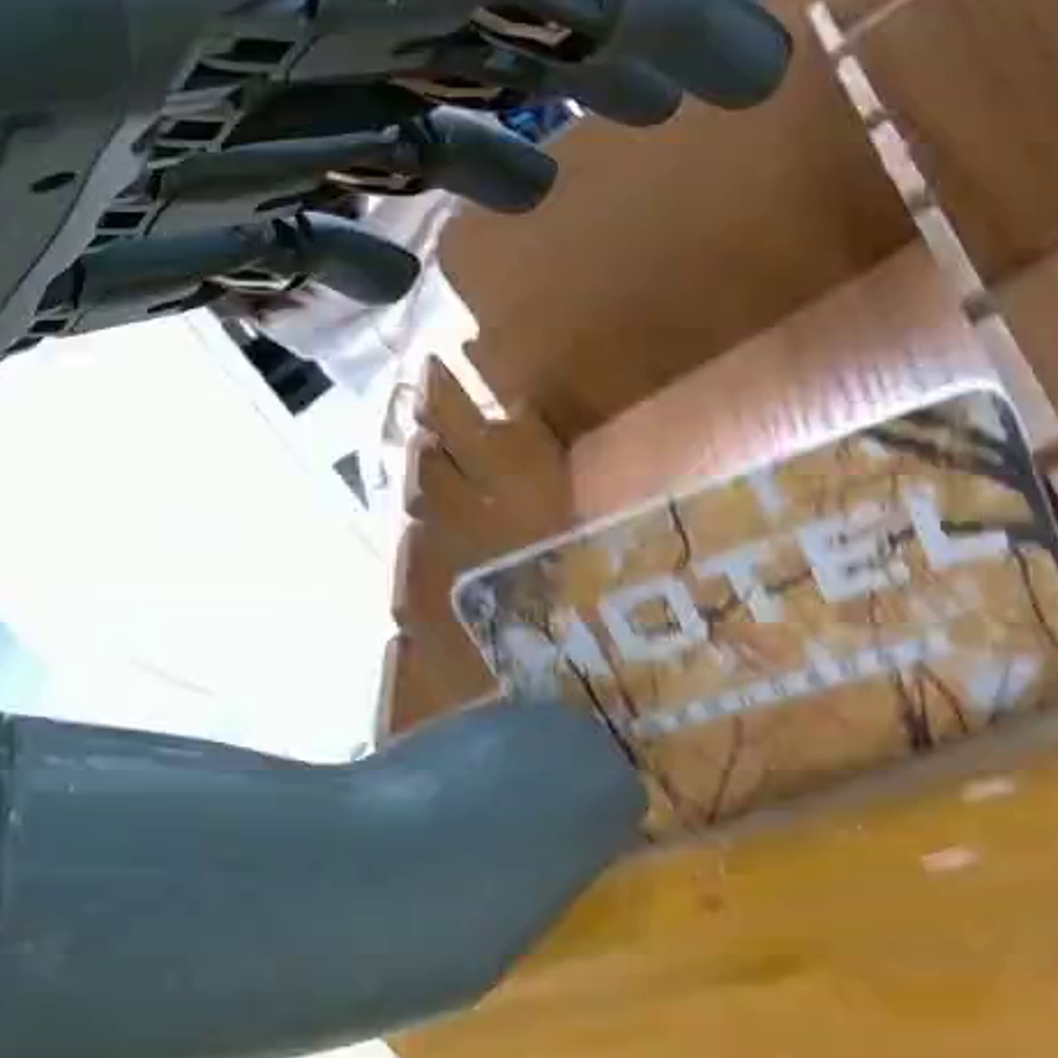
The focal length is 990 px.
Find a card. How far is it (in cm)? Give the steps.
Pixel: (796, 607)
Edge pixels: (590, 697), (1056, 522)
Size in the image = sqrt((1056 - 590)^2 + (697 - 522)^2) = 498 px
Physical size: about 4.6 cm
Distance from the camera = focal length * physical size / size in the image = 990 * 4.6 / 498 = 9.1 cm
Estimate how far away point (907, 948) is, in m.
0.099
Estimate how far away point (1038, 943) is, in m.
0.095
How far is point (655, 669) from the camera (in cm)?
9.8
